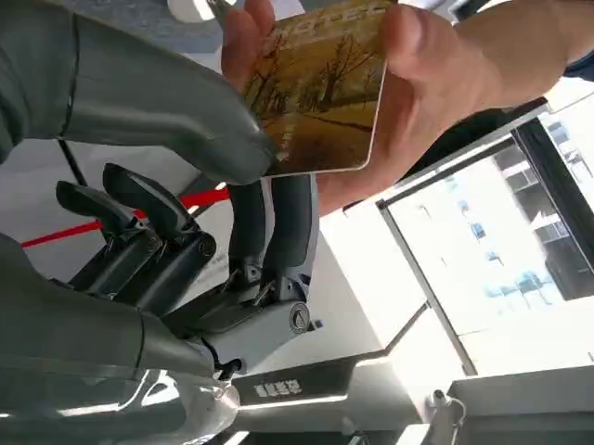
Relative to the camera, the surface at (x=506, y=404) sits at a depth of 3.33 m.
Relative to the camera, the surface at (x=517, y=421) sits at a depth of 3.25 m.
Relative to the camera, the surface at (x=338, y=247) sits at a depth of 3.36 m.
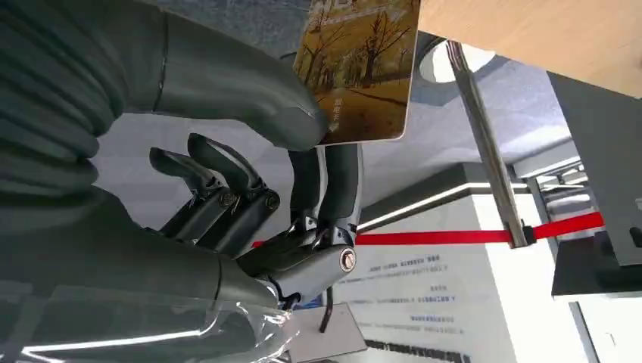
Relative to the camera, the surface at (x=297, y=16) sits at a depth of 1.17 m.
Relative to the camera, the surface at (x=159, y=212) sits at a depth of 3.33 m.
Relative to the camera, the surface at (x=398, y=224) sits at a depth of 3.87 m.
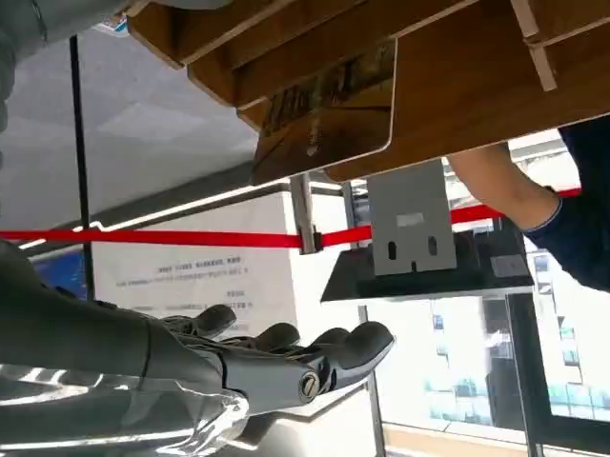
Relative to the camera, the brown card located at (x=324, y=109) sits at a depth of 0.14 m.
Relative to the camera, the surface at (x=609, y=353) sits at a depth of 2.99 m.
Relative to the camera, the surface at (x=109, y=147) sits at a depth of 2.78 m.
